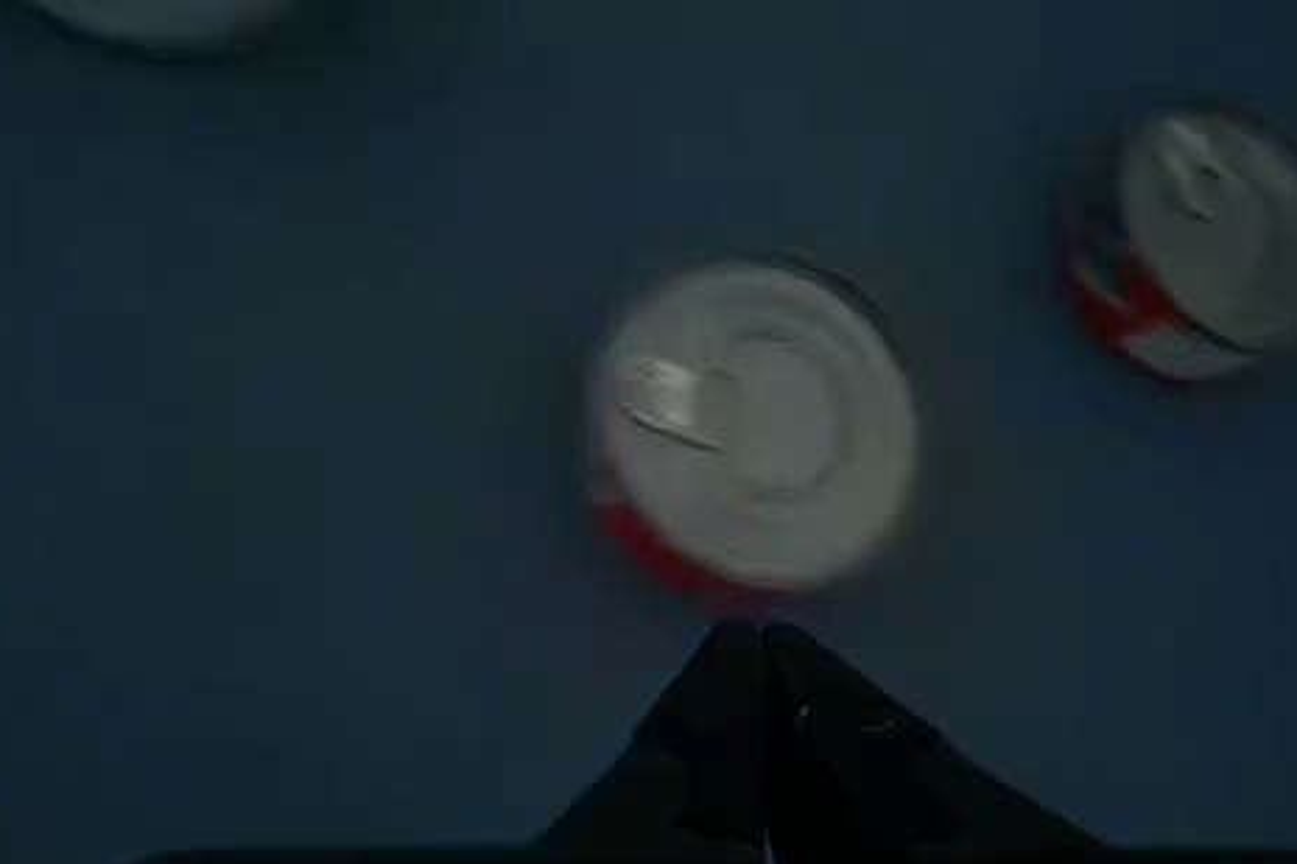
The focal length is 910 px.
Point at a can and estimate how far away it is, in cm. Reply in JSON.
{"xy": [1194, 222], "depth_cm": 27.2}
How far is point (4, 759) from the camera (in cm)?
18.4
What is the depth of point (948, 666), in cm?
25.1
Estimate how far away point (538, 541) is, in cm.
22.6
